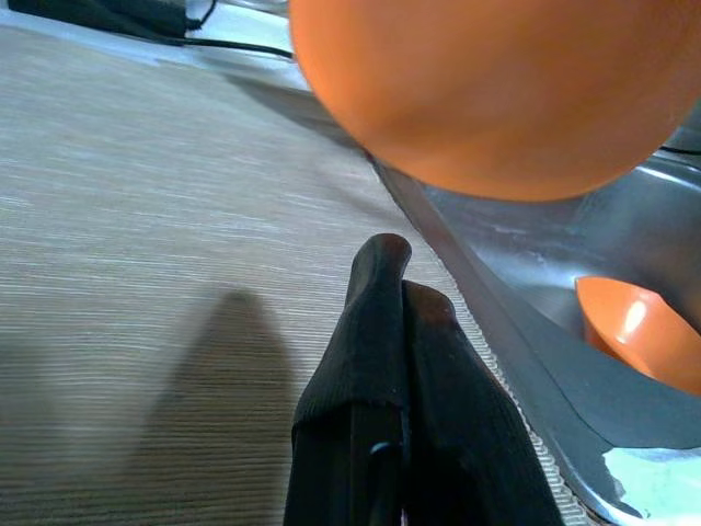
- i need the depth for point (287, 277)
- Around 0.156 meters
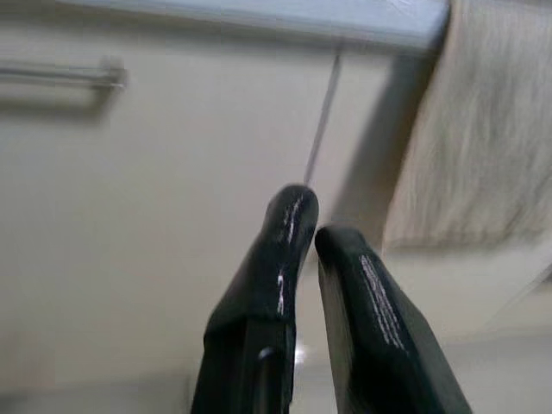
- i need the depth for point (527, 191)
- Around 0.429 meters
